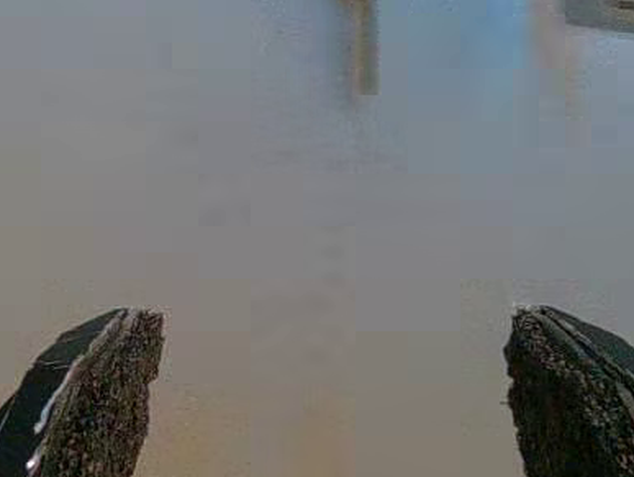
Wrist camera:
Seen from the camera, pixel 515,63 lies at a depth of 223 millimeters.
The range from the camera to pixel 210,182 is 227 millimeters.
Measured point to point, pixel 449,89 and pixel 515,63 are 22 millimeters apart.
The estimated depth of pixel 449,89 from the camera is 224 millimeters.
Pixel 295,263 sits 249 millimeters from the camera.
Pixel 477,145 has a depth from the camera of 236 millimeters.
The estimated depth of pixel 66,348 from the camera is 87 millimeters.
